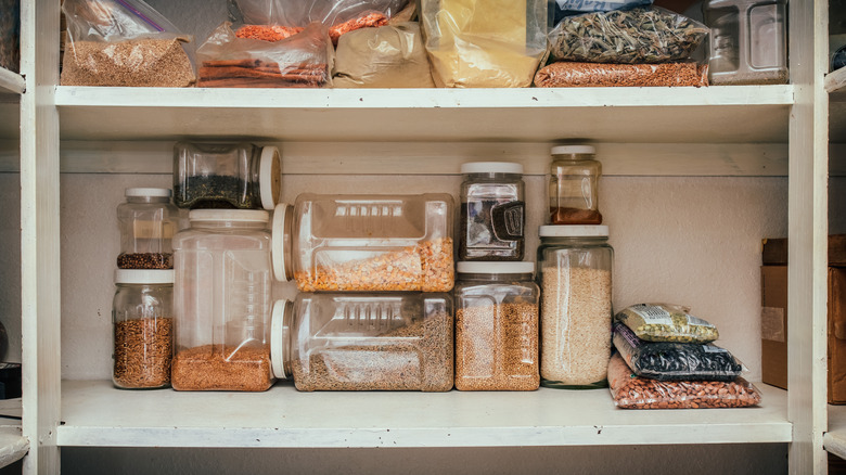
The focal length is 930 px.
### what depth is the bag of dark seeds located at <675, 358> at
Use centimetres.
127.8 centimetres.

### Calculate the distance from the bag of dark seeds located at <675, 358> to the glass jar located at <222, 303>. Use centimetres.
65.3 centimetres.

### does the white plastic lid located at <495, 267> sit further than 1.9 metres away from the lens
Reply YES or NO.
NO.

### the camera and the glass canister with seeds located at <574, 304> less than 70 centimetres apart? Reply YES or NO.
NO.

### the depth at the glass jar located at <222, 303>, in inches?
54.2 inches.

